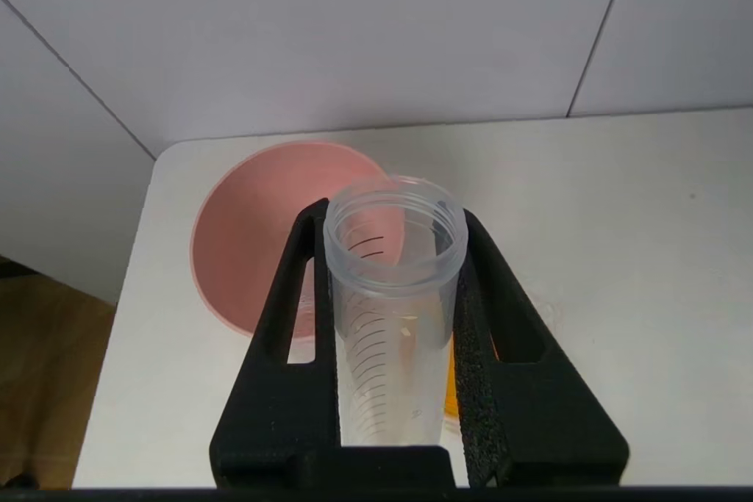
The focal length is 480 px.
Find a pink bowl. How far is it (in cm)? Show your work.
Pixel: (297, 172)
Opposite edges: (202, 297), (330, 142)
Size in the image = sqrt((330 - 202)**2 + (297 - 142)**2) = 201 px
True size ~ 14.3 cm
Depth = focal length * true size / size in the image = 480 * 14.3 / 201 = 34.1 cm
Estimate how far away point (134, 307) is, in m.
0.410
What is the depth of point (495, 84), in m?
0.381
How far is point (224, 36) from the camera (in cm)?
34.5
